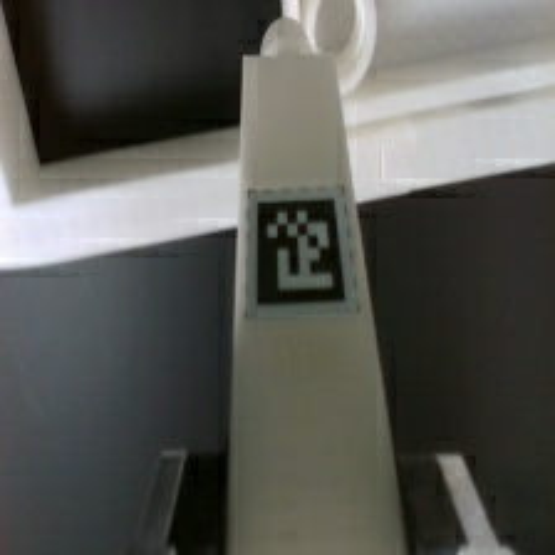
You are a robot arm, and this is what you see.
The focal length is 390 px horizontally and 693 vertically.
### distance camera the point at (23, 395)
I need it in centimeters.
It's about 26.5 cm away.

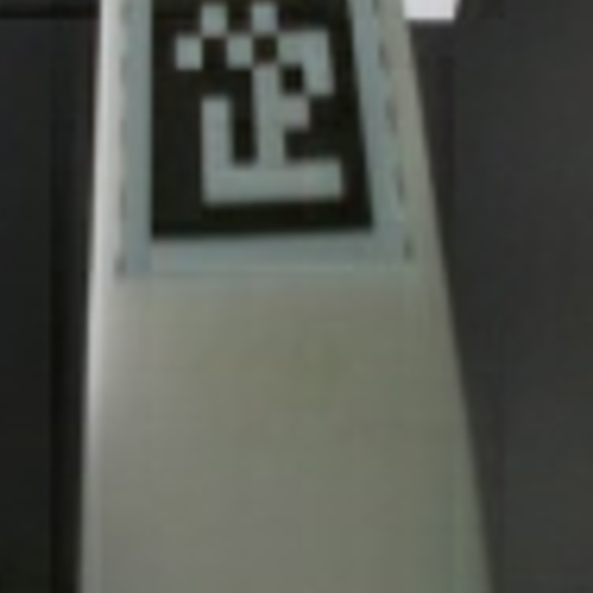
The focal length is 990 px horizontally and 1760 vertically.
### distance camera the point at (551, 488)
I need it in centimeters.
It's about 31.0 cm away.

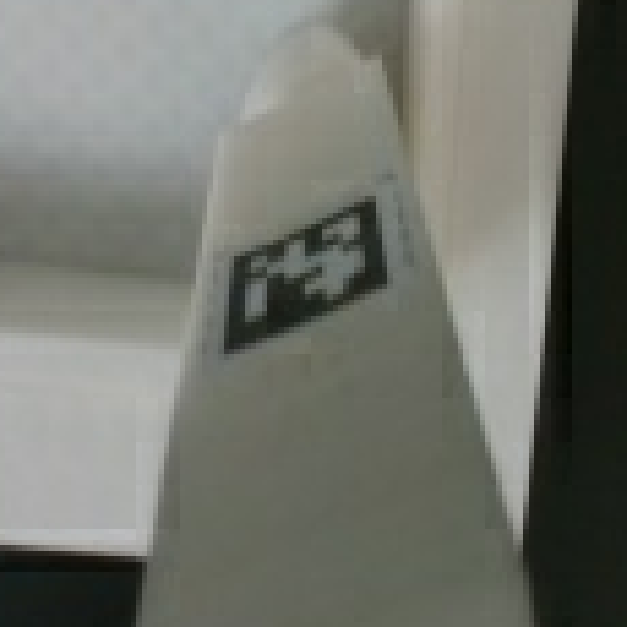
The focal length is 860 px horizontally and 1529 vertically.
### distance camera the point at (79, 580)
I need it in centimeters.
It's about 21.3 cm away.

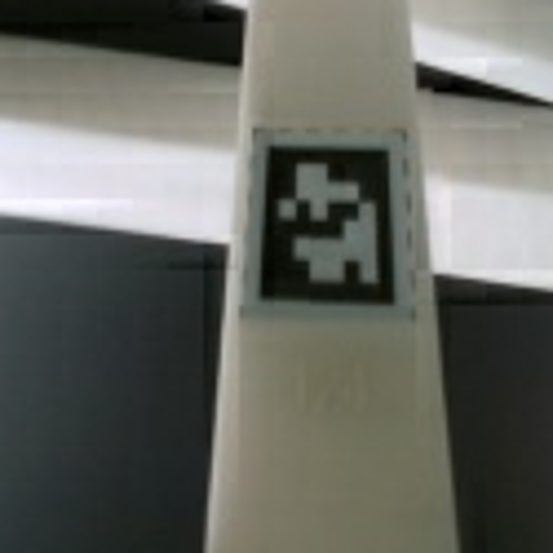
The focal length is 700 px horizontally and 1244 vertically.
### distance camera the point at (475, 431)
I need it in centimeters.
It's about 28.7 cm away.

